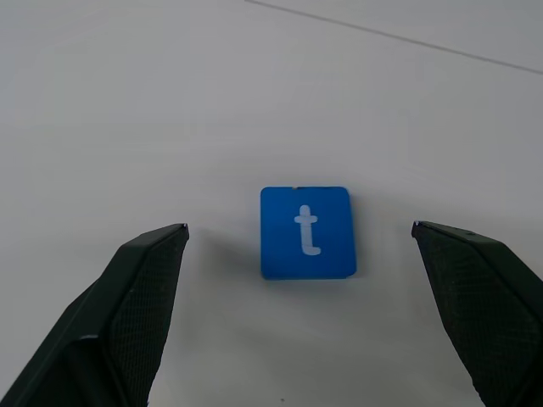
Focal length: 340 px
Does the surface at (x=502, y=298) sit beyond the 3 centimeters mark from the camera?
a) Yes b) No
a
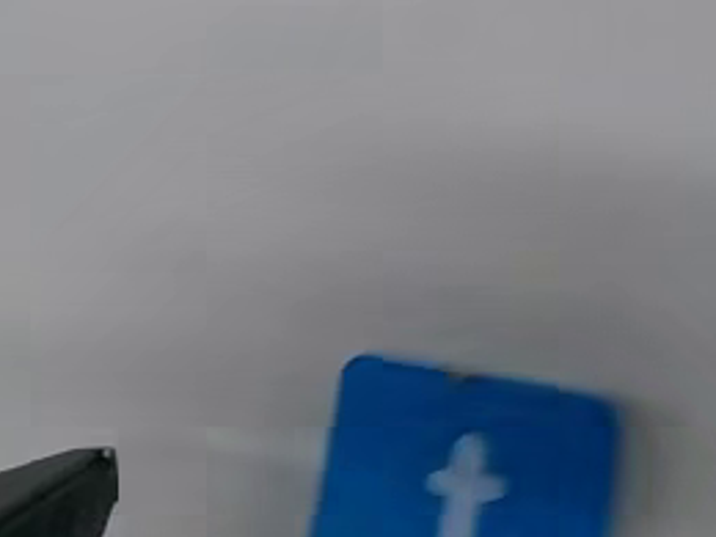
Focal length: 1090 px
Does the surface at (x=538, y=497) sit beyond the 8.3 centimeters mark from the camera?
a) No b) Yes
b
